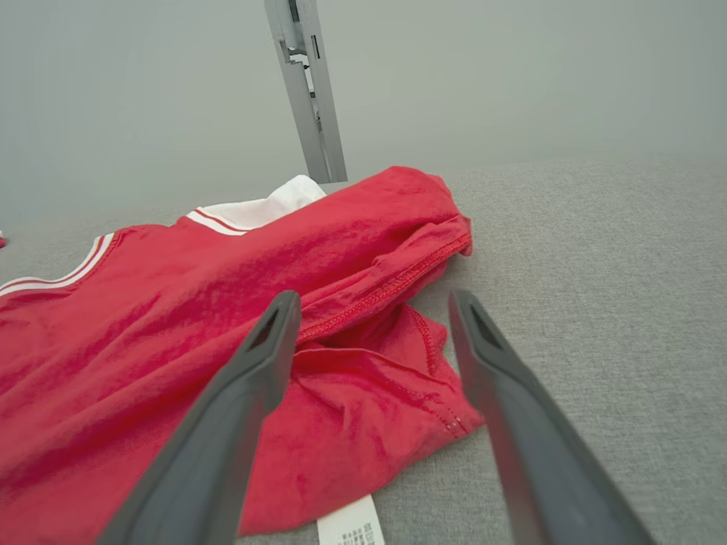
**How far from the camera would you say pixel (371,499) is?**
about 15.4 cm

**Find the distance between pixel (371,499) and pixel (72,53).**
about 88.6 cm

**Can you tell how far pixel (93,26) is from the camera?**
about 62.6 cm

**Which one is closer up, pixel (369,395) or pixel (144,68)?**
pixel (369,395)

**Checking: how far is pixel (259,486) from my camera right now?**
about 16.4 cm

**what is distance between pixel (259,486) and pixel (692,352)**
about 22.1 cm

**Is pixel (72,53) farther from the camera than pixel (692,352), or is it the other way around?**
pixel (72,53)

